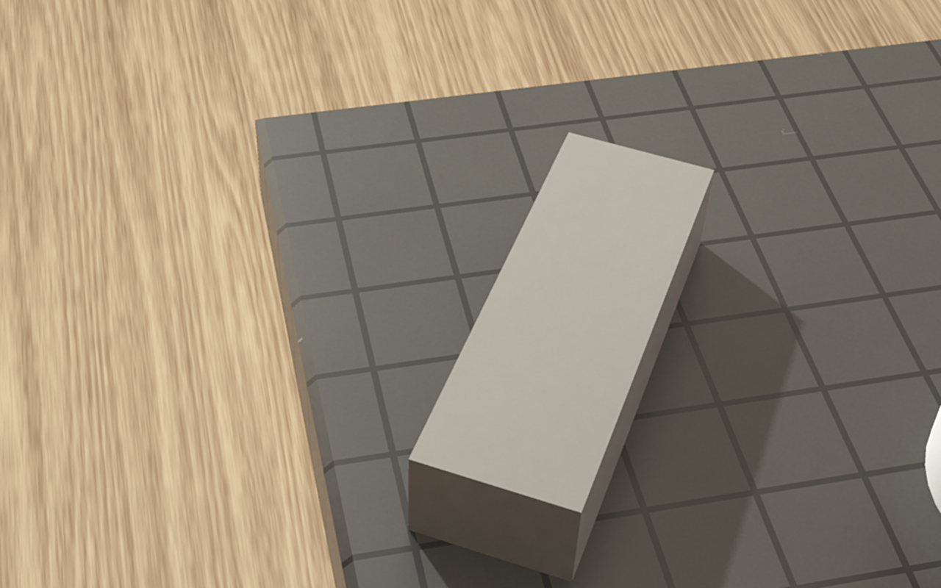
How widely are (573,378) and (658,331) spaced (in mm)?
28

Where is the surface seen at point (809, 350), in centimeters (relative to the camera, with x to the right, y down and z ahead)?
(6.7, 1.1, 32.5)

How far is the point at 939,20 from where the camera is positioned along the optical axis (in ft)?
6.117

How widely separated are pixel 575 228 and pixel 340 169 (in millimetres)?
64

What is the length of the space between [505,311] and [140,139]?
143.6 centimetres

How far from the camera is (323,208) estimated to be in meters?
0.348

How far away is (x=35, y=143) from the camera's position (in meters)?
1.677

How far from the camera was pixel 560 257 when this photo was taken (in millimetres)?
311

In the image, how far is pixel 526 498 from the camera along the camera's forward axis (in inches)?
10.78

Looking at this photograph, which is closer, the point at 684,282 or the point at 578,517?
the point at 578,517

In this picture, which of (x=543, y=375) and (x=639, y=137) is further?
(x=639, y=137)

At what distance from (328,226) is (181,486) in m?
1.083

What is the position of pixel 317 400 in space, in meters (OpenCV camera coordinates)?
(-0.029, 0.020, 0.313)

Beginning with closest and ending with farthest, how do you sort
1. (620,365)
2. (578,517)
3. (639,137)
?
(578,517)
(620,365)
(639,137)

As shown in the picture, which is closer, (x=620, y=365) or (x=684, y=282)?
(x=620, y=365)

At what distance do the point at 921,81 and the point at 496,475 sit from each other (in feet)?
0.546

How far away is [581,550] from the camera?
286mm

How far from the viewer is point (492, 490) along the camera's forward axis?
0.276m

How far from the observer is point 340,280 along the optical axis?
334 mm

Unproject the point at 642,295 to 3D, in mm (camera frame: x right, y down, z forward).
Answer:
(32, 0, 305)

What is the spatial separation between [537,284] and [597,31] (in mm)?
1558

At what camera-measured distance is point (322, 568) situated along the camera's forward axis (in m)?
1.340

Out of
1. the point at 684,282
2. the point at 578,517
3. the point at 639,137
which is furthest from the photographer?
the point at 639,137
